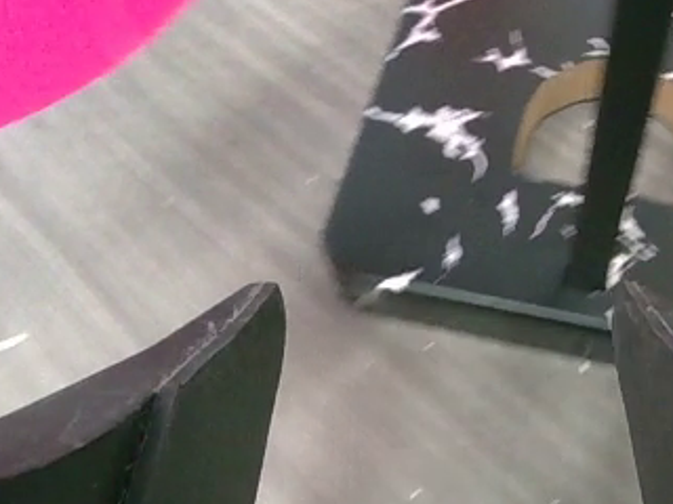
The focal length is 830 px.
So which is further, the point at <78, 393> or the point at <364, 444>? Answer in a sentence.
That's the point at <364, 444>.
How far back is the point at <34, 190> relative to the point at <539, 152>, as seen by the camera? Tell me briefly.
By about 0.044m.
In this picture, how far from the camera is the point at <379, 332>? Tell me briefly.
0.223m or so.
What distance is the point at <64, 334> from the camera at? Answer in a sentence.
Its depth is about 0.238m.
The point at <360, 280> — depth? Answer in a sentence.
It's about 0.214m away.
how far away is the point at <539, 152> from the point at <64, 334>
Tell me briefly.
Somewhere around 0.138m.
